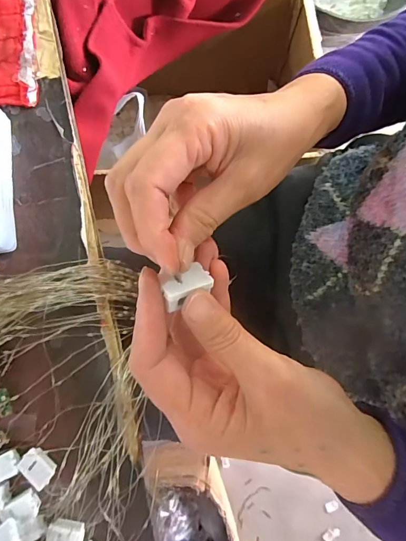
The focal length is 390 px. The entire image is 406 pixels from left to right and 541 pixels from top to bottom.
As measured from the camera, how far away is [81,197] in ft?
1.135

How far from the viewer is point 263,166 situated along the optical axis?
7.39 inches

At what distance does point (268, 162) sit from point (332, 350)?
24.3 cm

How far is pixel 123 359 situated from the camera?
1.112 ft

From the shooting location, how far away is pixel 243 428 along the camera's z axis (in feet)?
0.625

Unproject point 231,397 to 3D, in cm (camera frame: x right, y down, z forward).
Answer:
(1.2, 5.8, 19.8)

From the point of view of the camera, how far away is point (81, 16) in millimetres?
533

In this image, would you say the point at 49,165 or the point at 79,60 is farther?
the point at 79,60

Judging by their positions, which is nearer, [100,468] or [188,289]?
[188,289]

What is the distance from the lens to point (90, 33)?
0.544m

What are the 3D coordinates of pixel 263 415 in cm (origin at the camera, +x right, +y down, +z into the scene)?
(2.6, 6.2, 18.8)

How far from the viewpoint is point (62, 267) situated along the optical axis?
0.320m

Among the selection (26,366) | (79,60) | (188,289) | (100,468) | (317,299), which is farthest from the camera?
(79,60)

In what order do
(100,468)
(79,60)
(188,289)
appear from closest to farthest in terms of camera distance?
(188,289), (100,468), (79,60)

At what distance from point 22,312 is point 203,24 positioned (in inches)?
22.05

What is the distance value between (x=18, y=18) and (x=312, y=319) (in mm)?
423

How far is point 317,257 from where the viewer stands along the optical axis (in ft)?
1.278

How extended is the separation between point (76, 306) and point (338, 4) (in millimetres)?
1198

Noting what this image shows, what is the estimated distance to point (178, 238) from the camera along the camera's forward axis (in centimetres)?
18.6

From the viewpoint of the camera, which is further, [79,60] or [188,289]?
[79,60]

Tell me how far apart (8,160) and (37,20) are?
0.541 ft

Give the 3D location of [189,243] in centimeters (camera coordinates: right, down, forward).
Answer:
(-0.8, -1.6, 18.8)

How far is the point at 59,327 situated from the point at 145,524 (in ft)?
0.520
